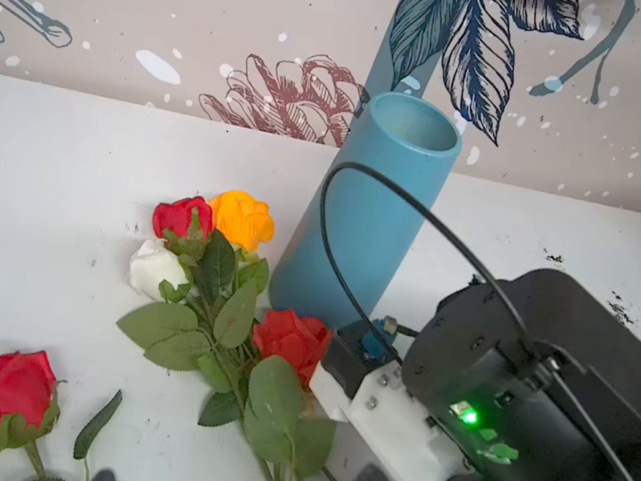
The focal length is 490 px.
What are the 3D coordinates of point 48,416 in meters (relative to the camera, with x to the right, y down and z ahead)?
(-0.190, 0.115, 0.323)

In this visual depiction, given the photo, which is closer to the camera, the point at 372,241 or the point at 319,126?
the point at 372,241

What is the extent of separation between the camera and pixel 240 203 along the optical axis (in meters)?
0.50

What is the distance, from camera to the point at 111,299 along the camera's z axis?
427mm

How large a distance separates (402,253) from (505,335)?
229 millimetres

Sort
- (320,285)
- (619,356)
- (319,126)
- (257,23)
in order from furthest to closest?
(319,126)
(257,23)
(320,285)
(619,356)

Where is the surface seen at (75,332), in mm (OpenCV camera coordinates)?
(-209, 72, 394)

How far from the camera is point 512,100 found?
742 mm

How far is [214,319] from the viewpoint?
423 millimetres

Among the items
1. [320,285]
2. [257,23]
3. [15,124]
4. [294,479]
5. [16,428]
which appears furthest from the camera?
[257,23]

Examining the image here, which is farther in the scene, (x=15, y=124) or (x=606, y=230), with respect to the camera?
(x=606, y=230)

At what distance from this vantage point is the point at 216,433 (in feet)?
1.28

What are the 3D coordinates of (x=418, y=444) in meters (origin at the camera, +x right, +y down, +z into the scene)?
(0.047, 0.097, 0.274)

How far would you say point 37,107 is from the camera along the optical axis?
0.56 metres

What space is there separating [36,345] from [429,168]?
32.9 cm

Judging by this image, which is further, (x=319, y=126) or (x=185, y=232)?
(x=319, y=126)

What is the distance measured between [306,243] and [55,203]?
0.27 metres

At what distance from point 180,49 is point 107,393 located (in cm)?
41.7

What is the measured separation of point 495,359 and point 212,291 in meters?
0.30

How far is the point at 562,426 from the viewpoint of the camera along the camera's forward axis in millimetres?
184

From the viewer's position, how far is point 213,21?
593mm

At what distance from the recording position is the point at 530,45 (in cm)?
69.1

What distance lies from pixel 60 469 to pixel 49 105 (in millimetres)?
421
